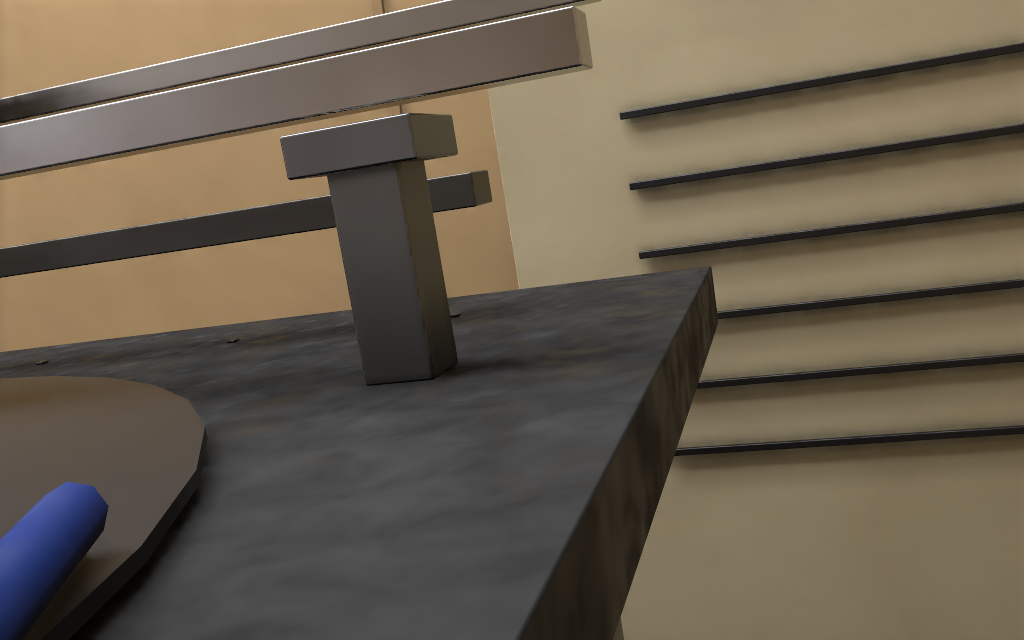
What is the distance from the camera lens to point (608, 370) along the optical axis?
56.8cm

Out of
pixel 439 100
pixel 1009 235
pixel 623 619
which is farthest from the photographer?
pixel 439 100

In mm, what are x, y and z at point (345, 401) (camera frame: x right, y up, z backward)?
(-105, -52, -600)

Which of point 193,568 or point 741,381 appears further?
point 741,381

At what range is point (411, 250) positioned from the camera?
0.607 metres

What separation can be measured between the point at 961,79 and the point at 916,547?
65.0 cm

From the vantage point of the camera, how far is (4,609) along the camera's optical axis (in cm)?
25.0

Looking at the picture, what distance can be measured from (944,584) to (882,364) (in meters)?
0.334

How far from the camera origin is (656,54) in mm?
1322

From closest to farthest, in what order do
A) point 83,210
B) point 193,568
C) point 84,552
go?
point 84,552
point 193,568
point 83,210

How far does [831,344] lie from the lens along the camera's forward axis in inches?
52.53

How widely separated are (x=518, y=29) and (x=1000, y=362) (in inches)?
38.65

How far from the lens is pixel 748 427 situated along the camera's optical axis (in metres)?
1.389

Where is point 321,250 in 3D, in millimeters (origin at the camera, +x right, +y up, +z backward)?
(-362, 132, -1803)

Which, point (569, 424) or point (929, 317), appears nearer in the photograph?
point (569, 424)

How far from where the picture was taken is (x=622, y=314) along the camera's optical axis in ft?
2.478

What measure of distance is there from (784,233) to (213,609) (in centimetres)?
112.6

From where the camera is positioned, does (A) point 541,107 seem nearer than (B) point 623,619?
Yes

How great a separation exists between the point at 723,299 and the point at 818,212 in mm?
177

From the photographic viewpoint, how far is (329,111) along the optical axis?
61.1 cm

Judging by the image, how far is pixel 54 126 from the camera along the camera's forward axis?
670 mm

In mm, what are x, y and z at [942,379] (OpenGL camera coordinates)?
(591, -82, -1303)

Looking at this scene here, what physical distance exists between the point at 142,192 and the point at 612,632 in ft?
5.714
